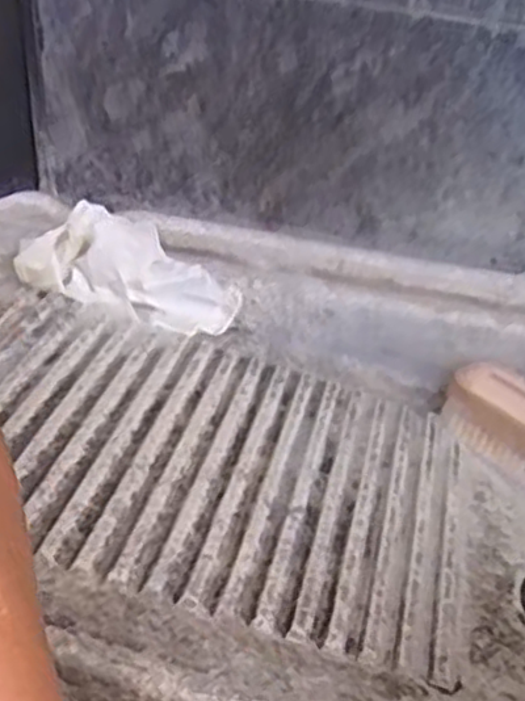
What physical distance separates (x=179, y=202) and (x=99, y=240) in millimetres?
86

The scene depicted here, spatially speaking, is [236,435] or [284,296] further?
[284,296]

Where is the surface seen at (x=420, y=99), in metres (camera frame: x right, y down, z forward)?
(0.109, -0.167, 0.611)

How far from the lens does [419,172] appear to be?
2.104 ft

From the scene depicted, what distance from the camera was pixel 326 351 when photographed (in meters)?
0.646

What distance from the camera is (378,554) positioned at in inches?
18.45

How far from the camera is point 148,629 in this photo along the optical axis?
392 mm

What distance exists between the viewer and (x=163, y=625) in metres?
0.395

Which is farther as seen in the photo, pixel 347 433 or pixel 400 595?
pixel 347 433

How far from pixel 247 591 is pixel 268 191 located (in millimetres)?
340

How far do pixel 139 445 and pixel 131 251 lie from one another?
0.173 m

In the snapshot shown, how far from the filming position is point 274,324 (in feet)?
2.142

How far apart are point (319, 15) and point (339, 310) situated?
192mm

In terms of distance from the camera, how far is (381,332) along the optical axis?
0.635 metres

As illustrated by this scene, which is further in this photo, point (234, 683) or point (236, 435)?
point (236, 435)

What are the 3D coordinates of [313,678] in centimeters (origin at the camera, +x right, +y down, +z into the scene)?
(2.4, 15.8, 38.7)

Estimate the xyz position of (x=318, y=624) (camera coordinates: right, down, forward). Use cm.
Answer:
(2.8, 14.0, 41.4)

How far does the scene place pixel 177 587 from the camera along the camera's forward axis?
1.365 ft

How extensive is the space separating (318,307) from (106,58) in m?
0.227

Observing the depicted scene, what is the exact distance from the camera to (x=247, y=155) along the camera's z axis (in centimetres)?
65.9

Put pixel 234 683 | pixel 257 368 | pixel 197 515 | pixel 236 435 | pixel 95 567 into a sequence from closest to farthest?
pixel 234 683
pixel 95 567
pixel 197 515
pixel 236 435
pixel 257 368

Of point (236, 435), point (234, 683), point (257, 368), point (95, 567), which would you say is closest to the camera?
point (234, 683)

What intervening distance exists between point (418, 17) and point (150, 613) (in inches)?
16.57
